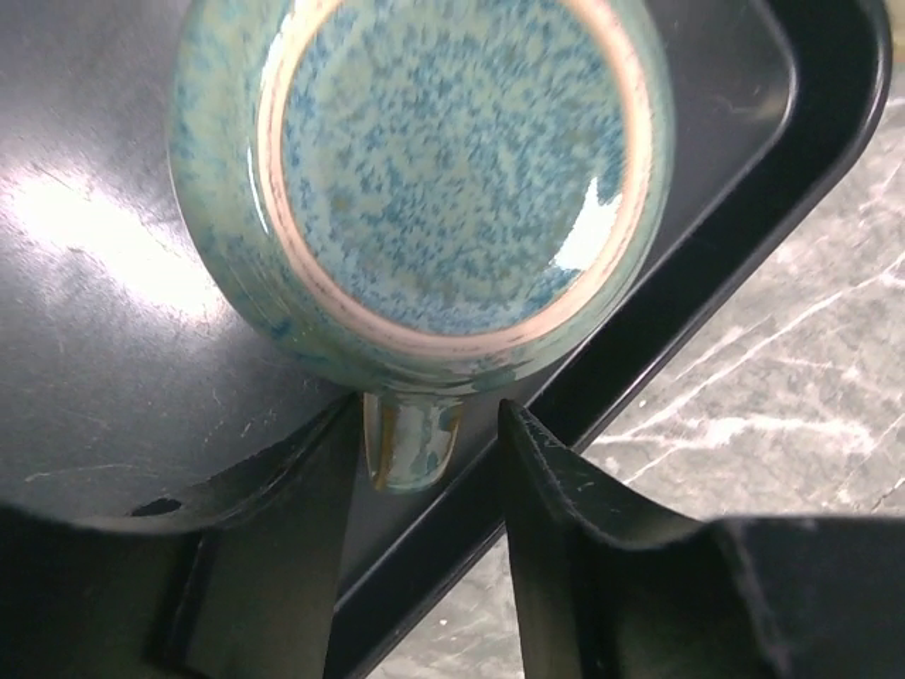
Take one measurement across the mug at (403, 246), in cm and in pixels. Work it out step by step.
Real span ≈ 7.8 cm
Edge pixels: (197, 246), (648, 246)
Span in pixels = 648 - 197 = 451 px
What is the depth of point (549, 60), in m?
0.085
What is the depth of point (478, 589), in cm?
23.6
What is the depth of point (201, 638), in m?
0.063
